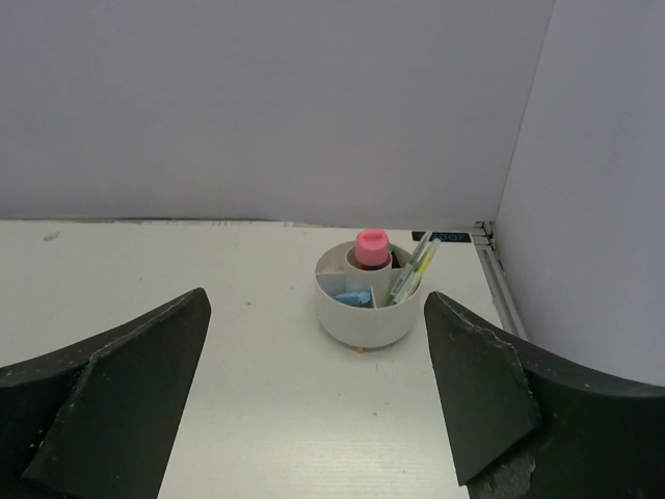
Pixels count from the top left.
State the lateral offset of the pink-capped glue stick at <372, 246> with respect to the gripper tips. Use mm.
right by 54
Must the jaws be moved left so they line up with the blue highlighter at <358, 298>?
nope
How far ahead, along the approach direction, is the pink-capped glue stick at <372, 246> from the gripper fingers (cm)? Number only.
25.2
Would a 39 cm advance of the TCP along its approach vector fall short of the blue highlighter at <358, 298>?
nope
